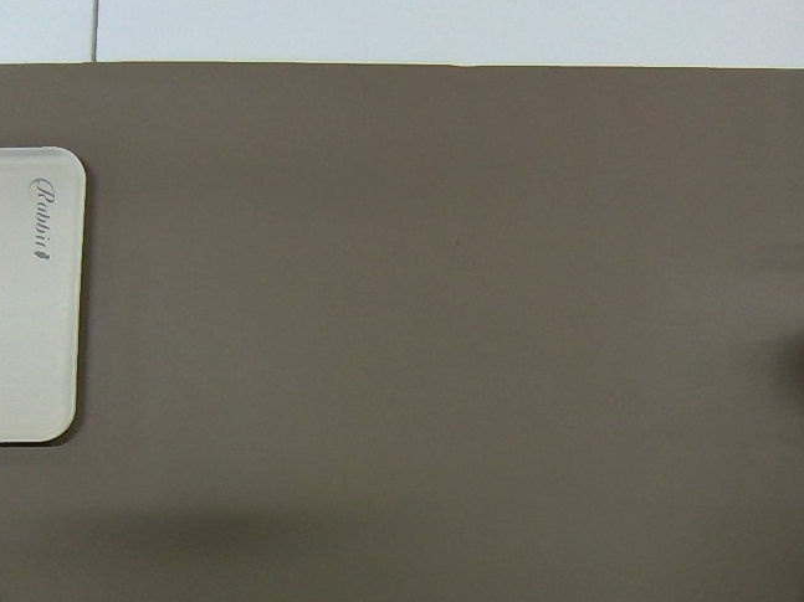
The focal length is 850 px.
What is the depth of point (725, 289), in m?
0.876
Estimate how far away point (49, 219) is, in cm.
87.9
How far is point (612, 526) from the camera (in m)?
0.849
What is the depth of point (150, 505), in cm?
85.1
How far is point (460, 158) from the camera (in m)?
0.891
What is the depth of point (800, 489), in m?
0.849
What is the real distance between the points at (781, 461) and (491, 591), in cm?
31.8
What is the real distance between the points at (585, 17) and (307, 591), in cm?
67.0
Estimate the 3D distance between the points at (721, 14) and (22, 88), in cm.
74.5
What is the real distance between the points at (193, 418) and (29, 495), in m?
0.176
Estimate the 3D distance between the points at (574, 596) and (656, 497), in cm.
12.8
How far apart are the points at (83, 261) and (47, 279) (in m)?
0.042
